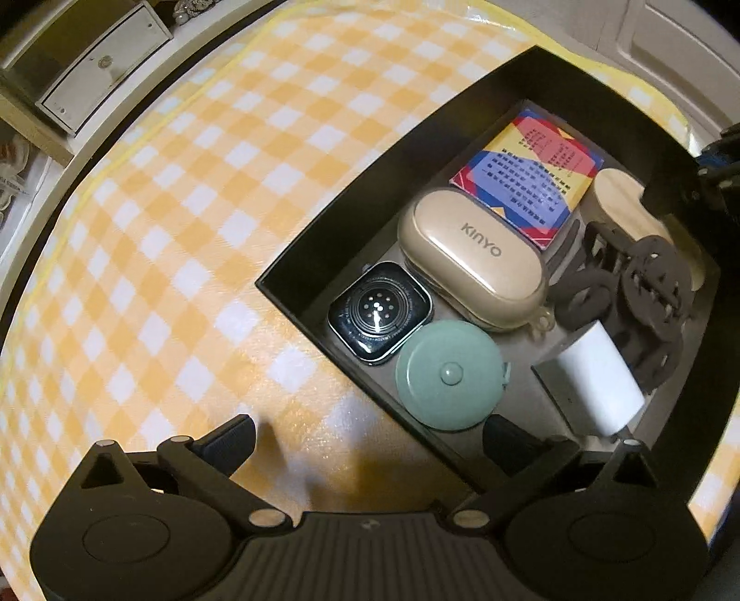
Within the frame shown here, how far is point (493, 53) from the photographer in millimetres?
191

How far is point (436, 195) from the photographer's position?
142 millimetres

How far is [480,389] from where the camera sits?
5.68 inches

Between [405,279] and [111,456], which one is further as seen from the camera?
[405,279]

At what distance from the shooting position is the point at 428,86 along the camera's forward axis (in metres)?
0.194

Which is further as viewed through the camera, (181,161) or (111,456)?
(181,161)

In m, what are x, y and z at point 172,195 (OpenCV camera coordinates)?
(-0.131, -0.096, 0.191)

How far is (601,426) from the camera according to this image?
11.2cm

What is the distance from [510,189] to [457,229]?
5.1 centimetres

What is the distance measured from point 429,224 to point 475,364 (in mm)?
63

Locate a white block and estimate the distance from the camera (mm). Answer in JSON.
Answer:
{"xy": [597, 379], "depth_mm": 113}

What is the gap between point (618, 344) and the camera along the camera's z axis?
0.124 meters

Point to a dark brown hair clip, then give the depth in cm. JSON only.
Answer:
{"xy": [648, 296], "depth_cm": 11.1}

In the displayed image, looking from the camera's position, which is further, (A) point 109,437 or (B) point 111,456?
(A) point 109,437

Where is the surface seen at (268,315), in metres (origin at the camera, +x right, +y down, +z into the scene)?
(-0.052, -0.012, 0.176)

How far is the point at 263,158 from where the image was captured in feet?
0.635

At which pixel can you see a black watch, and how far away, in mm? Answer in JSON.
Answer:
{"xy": [379, 315], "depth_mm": 158}

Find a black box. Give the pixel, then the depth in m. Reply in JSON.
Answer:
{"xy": [324, 241], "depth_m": 0.147}

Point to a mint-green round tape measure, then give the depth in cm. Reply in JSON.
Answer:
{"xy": [449, 375], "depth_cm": 14.7}

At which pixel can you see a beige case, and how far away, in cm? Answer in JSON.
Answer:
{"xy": [472, 259], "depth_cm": 13.4}

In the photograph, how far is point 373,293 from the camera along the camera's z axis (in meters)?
0.160

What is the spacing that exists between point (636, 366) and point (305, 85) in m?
0.272

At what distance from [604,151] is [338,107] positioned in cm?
18.1
